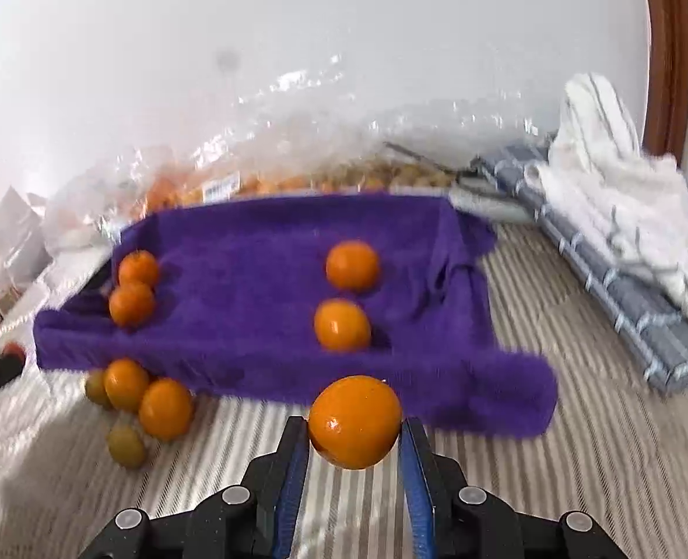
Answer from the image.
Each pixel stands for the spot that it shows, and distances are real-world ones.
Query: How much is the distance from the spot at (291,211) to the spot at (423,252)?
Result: It comes to 0.138 meters.
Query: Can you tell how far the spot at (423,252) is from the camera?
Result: Maybe 0.294 meters.
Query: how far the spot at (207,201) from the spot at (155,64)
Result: Around 0.267 meters, point to point.
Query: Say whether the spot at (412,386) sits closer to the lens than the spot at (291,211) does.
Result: Yes
